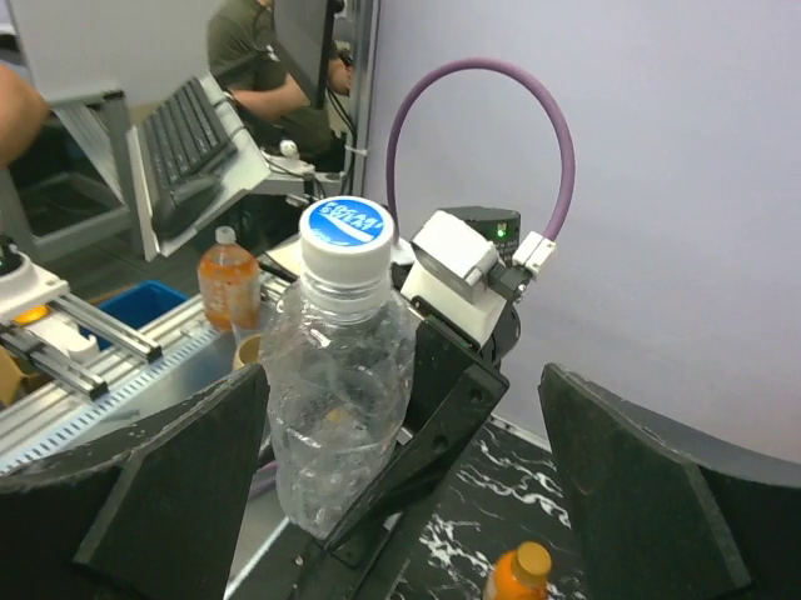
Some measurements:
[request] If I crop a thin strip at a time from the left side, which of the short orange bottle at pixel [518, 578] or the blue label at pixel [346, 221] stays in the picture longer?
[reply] the short orange bottle
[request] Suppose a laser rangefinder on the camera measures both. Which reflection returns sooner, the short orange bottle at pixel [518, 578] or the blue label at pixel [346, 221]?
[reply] the blue label
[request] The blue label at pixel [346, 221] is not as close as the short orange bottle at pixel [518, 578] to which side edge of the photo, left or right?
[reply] right
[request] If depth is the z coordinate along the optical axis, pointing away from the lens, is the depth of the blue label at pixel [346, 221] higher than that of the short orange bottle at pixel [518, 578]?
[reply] no
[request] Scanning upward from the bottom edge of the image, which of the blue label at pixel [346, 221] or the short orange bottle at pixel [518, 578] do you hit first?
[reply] the short orange bottle
